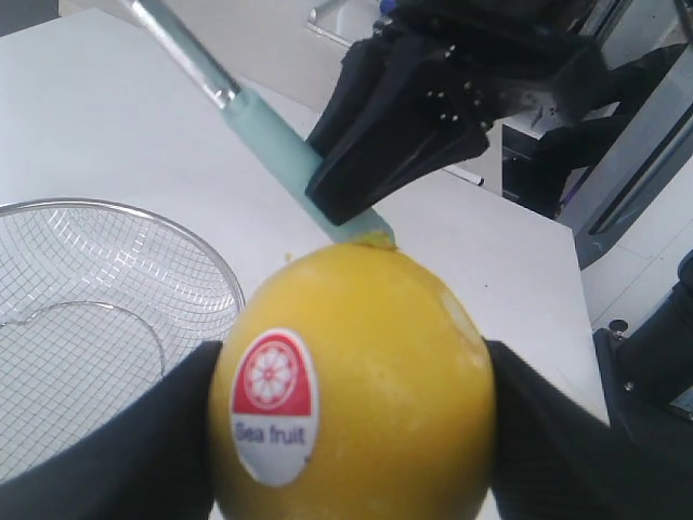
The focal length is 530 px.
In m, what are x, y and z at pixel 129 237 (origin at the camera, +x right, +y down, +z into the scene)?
(-0.152, 0.001, 0.379)

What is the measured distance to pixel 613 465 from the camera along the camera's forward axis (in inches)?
2.79

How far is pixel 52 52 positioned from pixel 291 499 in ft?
2.359

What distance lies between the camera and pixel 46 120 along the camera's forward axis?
0.541m

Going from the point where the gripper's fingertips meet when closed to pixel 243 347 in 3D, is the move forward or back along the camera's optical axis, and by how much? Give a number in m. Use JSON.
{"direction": "back", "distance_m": 0.028}

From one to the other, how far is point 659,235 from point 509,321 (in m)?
0.530

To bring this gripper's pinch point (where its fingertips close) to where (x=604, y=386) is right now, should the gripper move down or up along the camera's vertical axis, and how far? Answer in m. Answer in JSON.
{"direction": "down", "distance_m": 0.106}

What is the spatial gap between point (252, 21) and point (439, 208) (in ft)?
1.260

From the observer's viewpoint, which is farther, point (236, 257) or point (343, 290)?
point (236, 257)

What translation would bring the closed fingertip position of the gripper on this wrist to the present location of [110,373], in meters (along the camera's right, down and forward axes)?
(-0.152, 0.057, 0.227)

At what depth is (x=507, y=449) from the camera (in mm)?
95

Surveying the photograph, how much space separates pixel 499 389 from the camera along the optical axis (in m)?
0.097

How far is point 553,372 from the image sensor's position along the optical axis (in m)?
0.487

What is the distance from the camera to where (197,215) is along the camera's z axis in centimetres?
50.1

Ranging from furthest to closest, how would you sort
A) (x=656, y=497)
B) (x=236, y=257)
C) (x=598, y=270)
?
(x=598, y=270) → (x=236, y=257) → (x=656, y=497)

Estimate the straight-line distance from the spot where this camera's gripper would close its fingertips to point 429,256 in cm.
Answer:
45.6

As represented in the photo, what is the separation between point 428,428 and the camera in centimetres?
8.4

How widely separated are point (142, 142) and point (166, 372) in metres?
0.298

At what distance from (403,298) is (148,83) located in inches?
25.94

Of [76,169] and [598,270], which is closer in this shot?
[76,169]

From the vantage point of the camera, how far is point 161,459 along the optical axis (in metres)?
0.076

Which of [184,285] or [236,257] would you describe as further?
[236,257]

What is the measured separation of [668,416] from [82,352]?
48.5 cm

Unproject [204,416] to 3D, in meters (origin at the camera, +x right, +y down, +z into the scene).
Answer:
(-0.025, 0.032, 0.096)

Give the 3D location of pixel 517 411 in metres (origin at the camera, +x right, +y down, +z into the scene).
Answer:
(0.029, 0.030, 0.091)

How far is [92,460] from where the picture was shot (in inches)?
2.83

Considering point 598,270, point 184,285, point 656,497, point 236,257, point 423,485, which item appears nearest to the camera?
point 656,497
